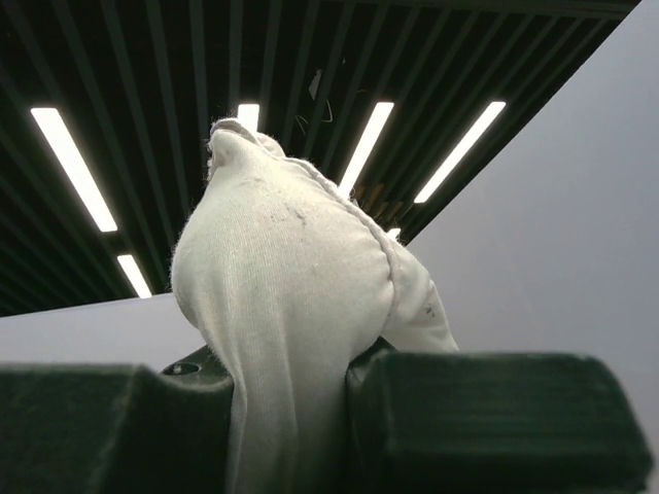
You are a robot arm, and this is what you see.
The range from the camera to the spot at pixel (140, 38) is 64.1 in.
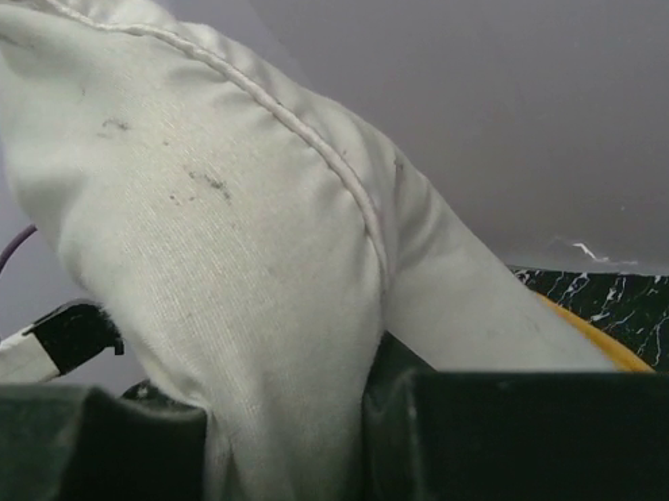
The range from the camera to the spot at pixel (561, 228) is 29.0 in.
